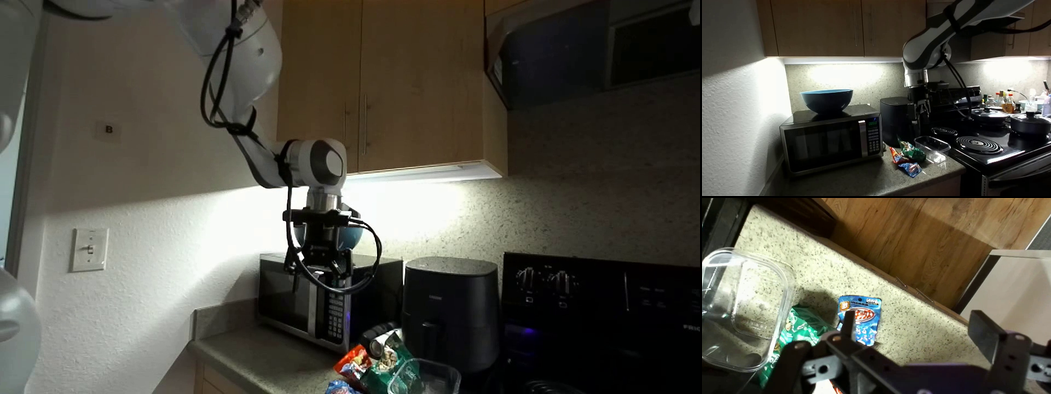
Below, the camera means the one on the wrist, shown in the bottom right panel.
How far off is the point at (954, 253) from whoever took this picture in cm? about 127.3 centimetres
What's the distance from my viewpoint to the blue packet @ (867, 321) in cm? about 39.8 centimetres
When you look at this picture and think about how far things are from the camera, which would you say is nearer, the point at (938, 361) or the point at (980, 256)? the point at (938, 361)
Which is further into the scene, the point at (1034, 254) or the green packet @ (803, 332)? the point at (1034, 254)
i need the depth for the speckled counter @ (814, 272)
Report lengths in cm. about 39.8 centimetres
